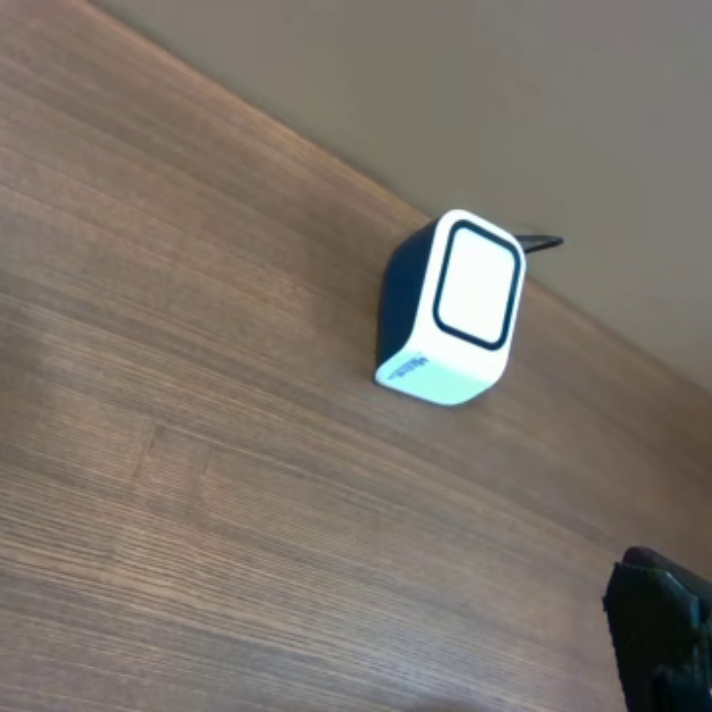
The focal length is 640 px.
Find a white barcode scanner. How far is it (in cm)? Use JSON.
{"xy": [457, 266], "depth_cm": 45.6}
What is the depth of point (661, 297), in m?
0.625
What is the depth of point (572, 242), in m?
0.587
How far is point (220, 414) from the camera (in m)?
0.411
